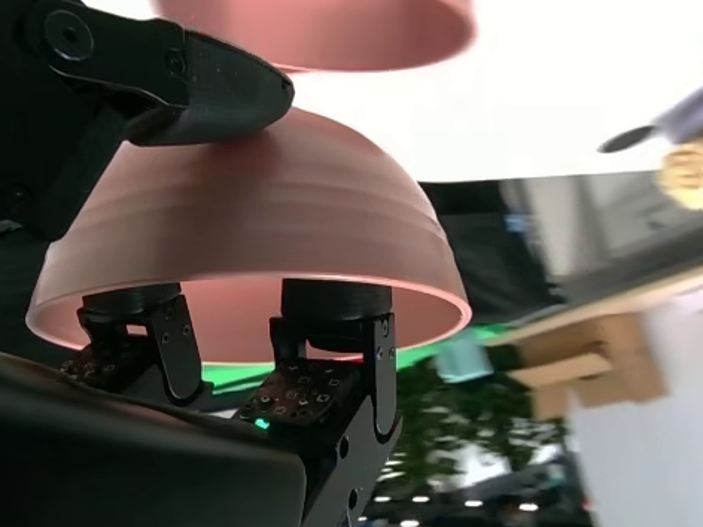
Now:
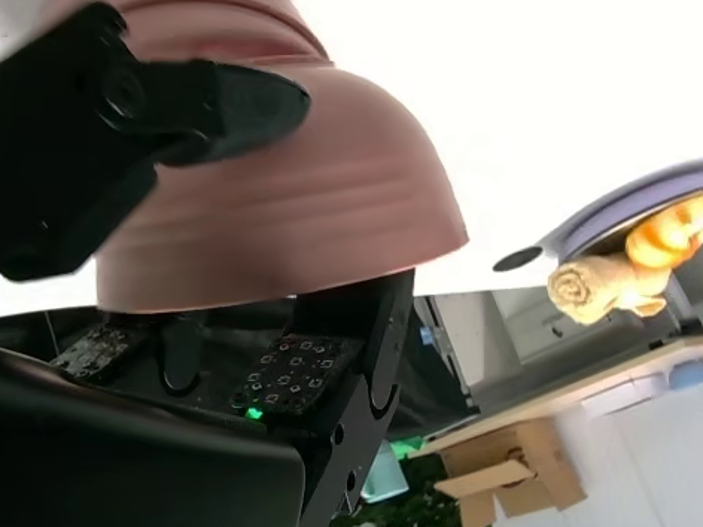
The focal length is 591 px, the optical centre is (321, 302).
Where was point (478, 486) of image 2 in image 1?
[555, 376]
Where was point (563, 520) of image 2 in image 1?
[640, 414]
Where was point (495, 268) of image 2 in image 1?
[599, 149]
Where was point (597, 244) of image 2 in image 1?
out of view
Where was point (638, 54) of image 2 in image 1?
out of view
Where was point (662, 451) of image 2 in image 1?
out of view
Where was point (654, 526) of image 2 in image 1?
out of view
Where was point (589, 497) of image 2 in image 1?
[669, 394]
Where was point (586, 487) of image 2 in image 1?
[667, 384]
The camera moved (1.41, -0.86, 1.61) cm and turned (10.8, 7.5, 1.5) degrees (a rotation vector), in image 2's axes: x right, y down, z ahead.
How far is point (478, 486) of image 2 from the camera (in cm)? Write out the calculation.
In image 1: (555, 376)
Lens distortion: small
Without the rotation = (555, 376) rotated by (-10.8, -7.5, -1.5) degrees = (480, 482)
Disparity in y = 482 - 486 = -4 px, too small to triangulate
Estimated depth ≈ 197.8 cm
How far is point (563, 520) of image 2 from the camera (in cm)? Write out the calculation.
In image 1: (640, 414)
Lens distortion: small
Without the rotation = (640, 414) rotated by (-10.8, -7.5, -1.5) degrees = (564, 517)
Disparity in y = 517 - 520 = -3 px, too small to triangulate
Estimated depth ≈ 202.6 cm
